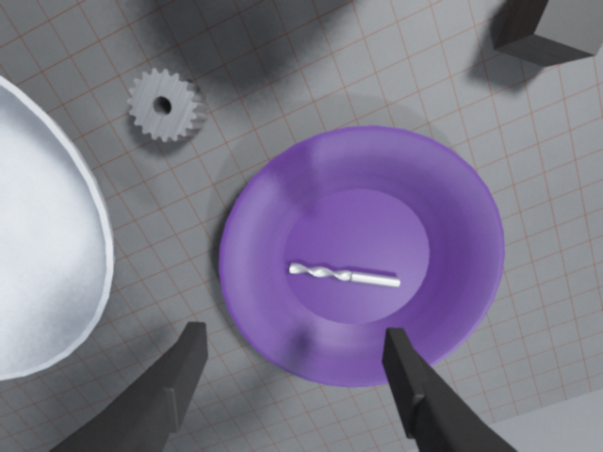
the point at <132, 15> depth (from camera) (cm)	15.8
the block seen at <552, 30> distance from the gear seen at <158, 106> (cm)	17.8
camera range to the plate seen at <364, 228> (cm)	18.7
the gear seen at <158, 106> camera distance (cm)	15.8
